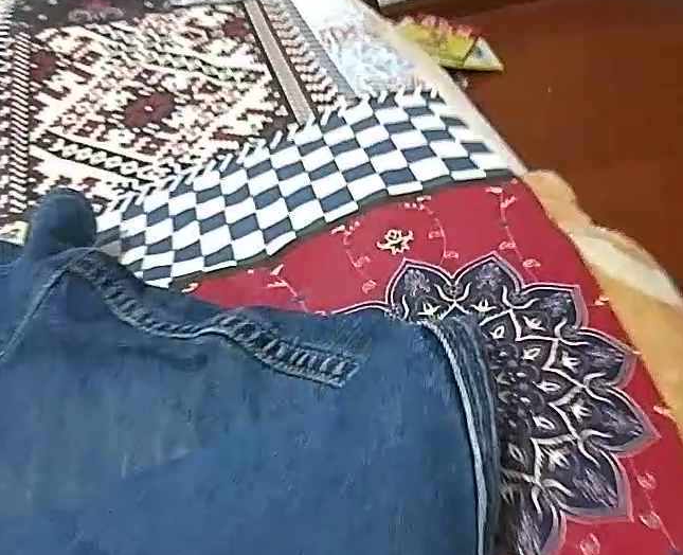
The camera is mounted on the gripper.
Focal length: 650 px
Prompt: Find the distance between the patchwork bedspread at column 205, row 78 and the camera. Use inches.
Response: 17.1 inches

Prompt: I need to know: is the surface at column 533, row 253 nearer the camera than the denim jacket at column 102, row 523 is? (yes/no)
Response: no

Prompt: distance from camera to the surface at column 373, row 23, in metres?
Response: 0.458 metres

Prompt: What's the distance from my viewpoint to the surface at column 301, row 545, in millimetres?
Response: 161 millimetres

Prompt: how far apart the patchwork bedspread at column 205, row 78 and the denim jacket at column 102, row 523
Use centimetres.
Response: 32.8 centimetres

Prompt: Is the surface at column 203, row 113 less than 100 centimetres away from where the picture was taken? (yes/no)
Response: yes

